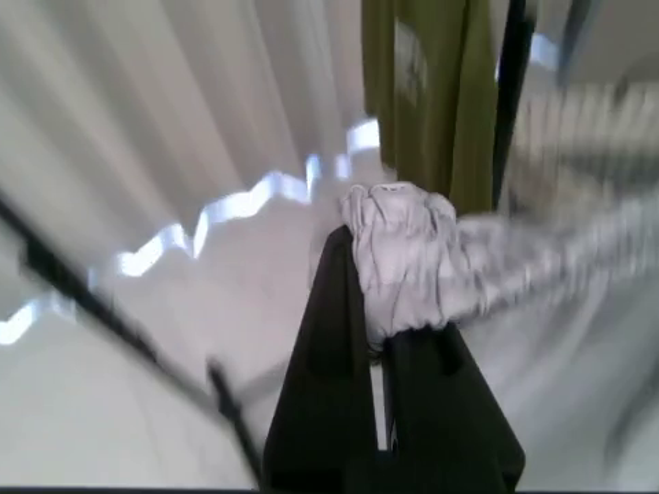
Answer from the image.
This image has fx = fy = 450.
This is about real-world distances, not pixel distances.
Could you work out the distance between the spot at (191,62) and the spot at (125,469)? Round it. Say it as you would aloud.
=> three feet
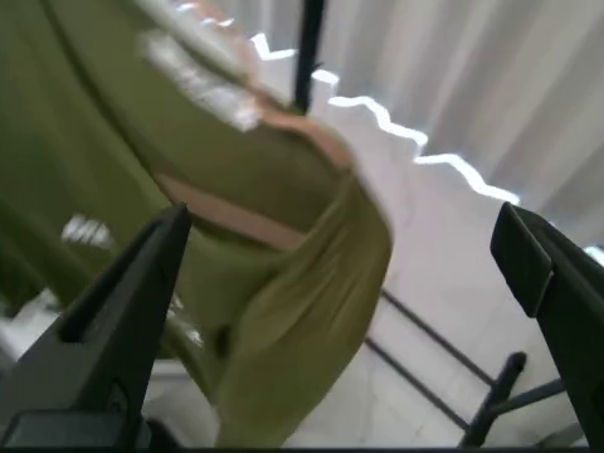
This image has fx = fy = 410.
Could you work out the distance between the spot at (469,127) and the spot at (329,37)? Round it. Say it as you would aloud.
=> two feet
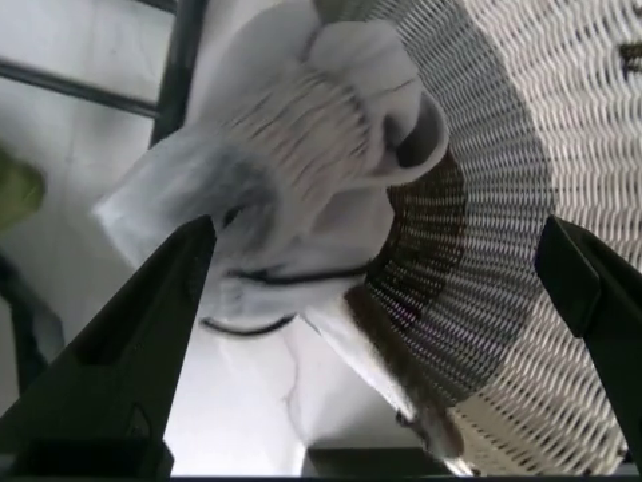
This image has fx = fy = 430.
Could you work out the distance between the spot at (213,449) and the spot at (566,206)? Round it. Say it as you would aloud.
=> two feet
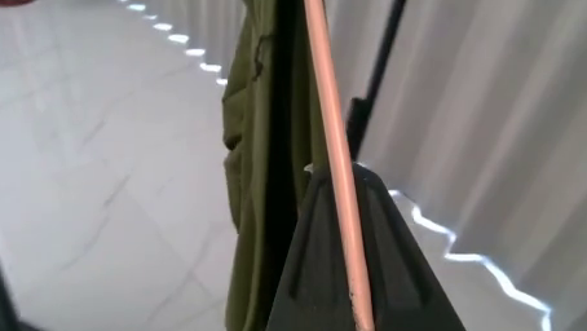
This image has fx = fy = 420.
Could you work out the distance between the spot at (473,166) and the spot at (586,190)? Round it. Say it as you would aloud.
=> one foot
